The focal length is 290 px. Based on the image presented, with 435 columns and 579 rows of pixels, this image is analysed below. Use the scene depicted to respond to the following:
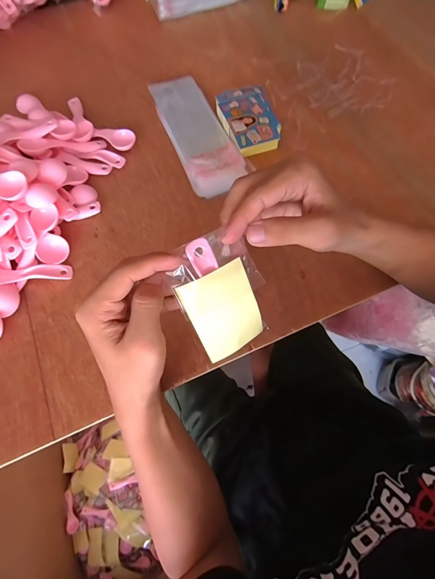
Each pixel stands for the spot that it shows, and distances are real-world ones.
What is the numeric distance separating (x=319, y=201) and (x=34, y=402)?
33.0 centimetres

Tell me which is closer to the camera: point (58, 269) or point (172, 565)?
point (172, 565)

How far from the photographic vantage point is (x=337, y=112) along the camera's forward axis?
0.471 meters

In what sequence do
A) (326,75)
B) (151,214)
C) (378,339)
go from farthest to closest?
(378,339), (326,75), (151,214)

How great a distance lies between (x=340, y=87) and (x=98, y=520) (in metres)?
1.234

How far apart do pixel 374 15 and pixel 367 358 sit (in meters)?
1.125

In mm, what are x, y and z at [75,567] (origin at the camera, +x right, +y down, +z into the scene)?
(-407, 798, 844)

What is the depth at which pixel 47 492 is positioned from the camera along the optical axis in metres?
0.880

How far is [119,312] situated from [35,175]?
0.891ft

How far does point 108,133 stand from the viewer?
43.5 cm

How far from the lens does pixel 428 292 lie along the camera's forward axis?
329 mm

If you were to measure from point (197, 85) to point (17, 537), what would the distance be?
105.5 centimetres

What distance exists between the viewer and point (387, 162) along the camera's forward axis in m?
0.434

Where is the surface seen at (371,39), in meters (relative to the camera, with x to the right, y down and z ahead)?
(0.299, -0.487, 0.573)

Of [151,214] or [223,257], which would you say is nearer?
[223,257]

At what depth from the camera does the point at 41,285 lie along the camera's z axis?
13.92 inches

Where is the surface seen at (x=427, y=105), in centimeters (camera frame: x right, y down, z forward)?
(34.5, -30.3, 48.5)

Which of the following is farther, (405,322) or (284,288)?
(405,322)

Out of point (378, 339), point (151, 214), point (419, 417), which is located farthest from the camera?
point (419, 417)

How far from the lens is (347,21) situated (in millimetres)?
582

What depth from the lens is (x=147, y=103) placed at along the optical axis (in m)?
0.483

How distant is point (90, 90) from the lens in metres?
0.500

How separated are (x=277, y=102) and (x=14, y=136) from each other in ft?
1.286
